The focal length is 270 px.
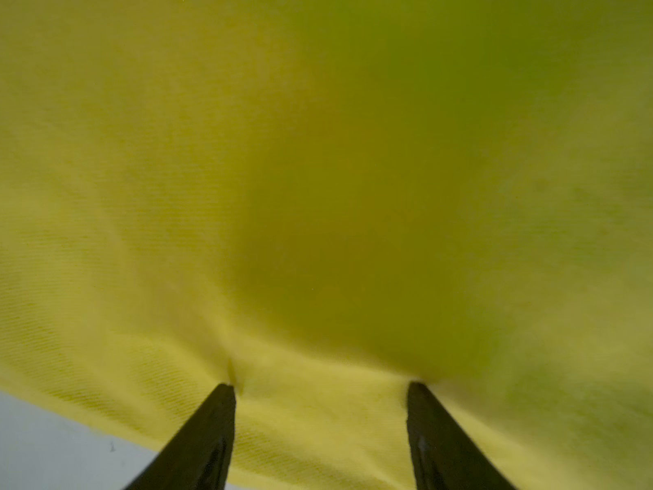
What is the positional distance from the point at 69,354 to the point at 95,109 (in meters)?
0.090

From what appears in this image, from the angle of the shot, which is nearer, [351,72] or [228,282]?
[351,72]

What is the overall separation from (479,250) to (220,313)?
8.0 cm

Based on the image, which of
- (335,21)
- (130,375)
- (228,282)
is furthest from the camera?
(130,375)

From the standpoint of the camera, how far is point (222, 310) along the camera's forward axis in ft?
0.290

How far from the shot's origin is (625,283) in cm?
7.5

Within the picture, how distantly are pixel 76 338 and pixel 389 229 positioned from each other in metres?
0.119

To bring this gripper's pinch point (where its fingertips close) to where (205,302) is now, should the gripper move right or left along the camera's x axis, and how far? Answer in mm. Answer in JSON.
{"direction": "left", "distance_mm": 37}

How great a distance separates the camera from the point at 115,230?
0.081 m

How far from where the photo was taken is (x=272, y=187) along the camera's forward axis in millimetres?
74

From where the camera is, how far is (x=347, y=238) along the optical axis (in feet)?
0.253

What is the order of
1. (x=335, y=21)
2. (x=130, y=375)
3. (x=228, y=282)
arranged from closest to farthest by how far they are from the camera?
1. (x=335, y=21)
2. (x=228, y=282)
3. (x=130, y=375)

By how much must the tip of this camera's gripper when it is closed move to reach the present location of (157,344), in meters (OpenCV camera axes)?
(-0.059, -0.017, 0.004)

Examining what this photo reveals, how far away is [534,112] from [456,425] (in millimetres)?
75

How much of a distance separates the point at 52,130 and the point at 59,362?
85mm

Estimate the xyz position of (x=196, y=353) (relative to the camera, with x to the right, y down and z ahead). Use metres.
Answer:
(-0.047, 0.037, 0.098)

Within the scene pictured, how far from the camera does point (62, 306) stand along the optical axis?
3.72 inches

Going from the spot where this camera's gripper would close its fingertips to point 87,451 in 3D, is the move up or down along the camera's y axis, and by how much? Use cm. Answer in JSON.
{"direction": "down", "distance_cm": 4.1}

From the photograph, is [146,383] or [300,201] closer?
[300,201]

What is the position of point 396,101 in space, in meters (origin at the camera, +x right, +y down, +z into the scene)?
(0.016, -0.031, 0.064)

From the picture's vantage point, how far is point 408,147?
2.66 inches

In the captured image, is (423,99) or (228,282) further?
(228,282)

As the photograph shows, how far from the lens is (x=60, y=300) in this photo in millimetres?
93

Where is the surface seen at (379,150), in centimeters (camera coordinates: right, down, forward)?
(1.3, -2.2, 6.8)

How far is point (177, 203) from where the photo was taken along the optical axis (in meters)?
0.076

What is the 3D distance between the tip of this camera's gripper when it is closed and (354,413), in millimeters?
17
